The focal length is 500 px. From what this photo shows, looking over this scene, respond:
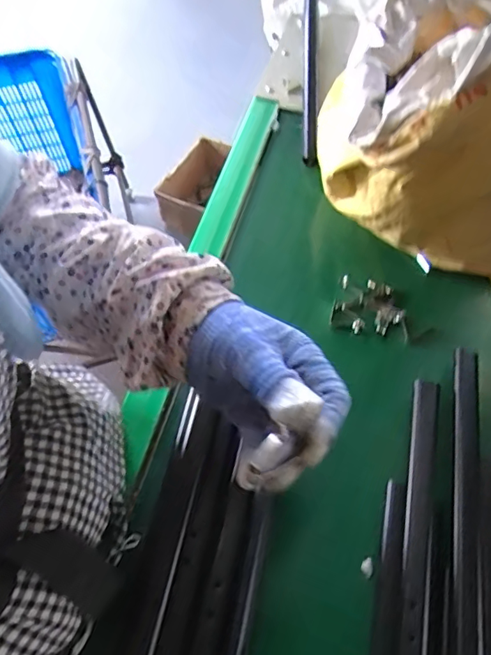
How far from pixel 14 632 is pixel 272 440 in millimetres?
195

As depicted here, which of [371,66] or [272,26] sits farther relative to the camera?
[272,26]

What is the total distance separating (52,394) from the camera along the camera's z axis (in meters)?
0.402

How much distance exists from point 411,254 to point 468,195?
4.14 inches

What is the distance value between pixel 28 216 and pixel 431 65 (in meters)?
0.331

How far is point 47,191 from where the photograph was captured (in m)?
0.380

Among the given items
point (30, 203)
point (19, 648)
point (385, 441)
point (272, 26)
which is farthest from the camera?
point (272, 26)

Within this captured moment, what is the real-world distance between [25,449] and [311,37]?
2.840 feet

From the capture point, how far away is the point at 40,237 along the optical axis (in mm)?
357

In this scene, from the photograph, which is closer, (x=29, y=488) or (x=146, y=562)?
(x=29, y=488)

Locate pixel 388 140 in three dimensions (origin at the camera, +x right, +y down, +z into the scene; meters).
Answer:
(0.121, -0.157, 0.416)

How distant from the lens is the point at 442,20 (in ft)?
1.755

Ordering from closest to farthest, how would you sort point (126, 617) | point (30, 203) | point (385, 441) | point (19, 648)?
point (19, 648) < point (30, 203) < point (126, 617) < point (385, 441)

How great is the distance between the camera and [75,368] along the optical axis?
1.688ft

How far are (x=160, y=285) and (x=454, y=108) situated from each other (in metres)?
0.277

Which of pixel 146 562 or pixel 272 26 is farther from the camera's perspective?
pixel 272 26

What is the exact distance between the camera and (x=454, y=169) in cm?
44.1

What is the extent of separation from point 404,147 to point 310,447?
0.274 metres

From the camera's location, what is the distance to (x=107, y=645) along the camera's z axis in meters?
0.413

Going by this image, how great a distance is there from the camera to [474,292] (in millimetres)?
571

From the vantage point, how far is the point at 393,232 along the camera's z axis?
53.6cm

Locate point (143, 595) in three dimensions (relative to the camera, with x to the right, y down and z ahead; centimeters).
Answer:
(-8.5, 22.6, 42.7)

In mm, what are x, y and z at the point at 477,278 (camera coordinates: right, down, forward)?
(265, -56, 556)
